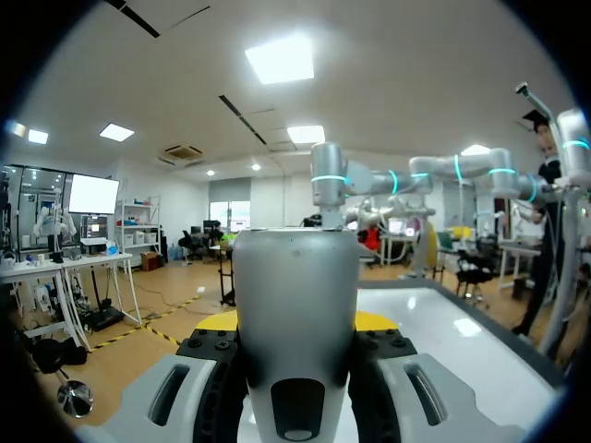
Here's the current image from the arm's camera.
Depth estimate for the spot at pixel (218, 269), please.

approx. 4.1 meters

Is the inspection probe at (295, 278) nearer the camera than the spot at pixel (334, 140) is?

yes

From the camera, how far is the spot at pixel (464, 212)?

approx. 3.5 meters

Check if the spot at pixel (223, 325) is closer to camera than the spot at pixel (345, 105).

yes

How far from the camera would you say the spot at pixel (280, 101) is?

approx. 2.2 meters

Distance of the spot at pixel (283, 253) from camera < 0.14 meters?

yes

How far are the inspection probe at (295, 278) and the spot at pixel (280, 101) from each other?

approx. 2.7 meters

